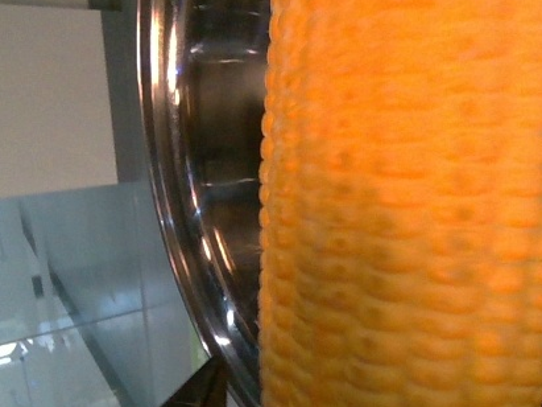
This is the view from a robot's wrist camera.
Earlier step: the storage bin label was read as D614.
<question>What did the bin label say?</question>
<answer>D614</answer>
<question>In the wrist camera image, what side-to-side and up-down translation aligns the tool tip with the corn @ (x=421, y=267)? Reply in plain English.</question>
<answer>To center the corn @ (x=421, y=267) on the tool axis, the gripper moves 0.5 centimeters to the right and 3.4 centimeters up.</answer>
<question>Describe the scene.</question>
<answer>A large orange-yellow object with rows of kernel-like bumps, resembling an ear of corn, fills the right side. Behind it is a shiny, curved metal rim, like that of a pan or bowl. Smooth grey and pale surfaces with reflections are on the left.</answer>
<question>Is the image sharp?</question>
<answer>No, it is somewhat blurry and grainy, especially up close.</answer>
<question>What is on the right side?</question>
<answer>An ear of corn</answer>
